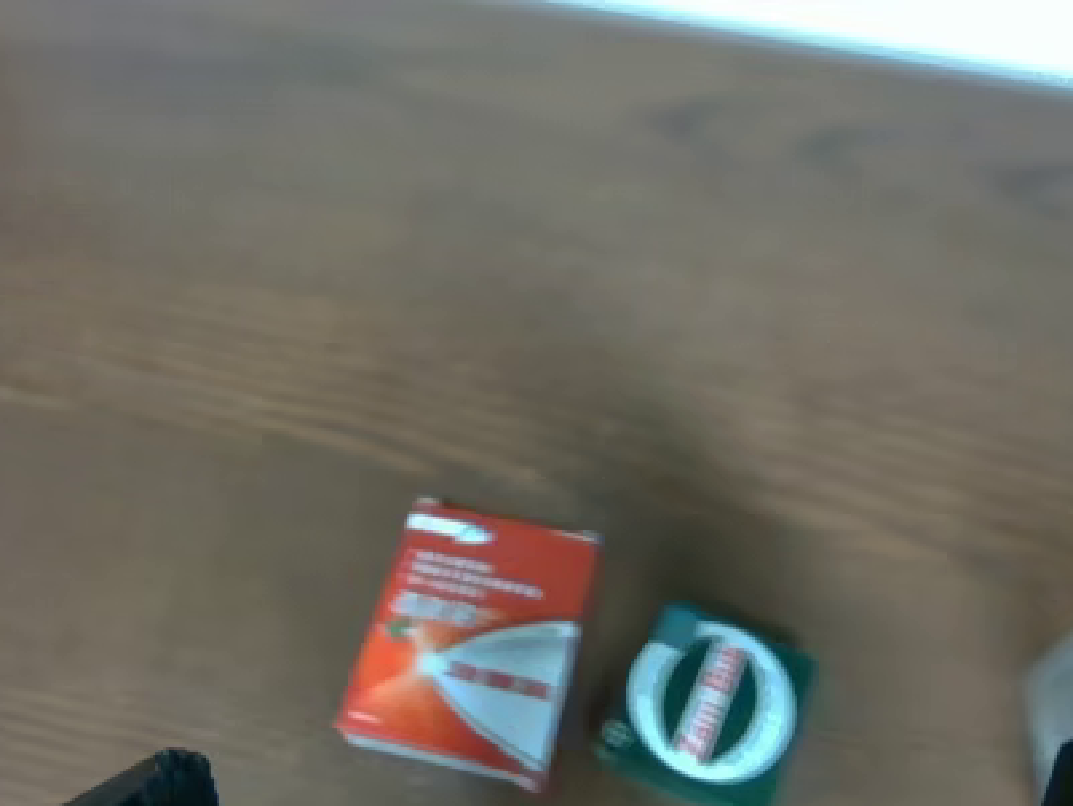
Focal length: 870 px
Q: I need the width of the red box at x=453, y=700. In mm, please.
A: 71 mm
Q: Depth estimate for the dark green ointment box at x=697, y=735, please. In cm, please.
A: 30 cm
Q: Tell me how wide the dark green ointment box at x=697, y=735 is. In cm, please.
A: 6 cm
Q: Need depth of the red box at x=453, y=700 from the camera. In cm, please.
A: 29 cm
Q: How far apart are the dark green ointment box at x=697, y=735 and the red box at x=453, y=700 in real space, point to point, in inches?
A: 3 in
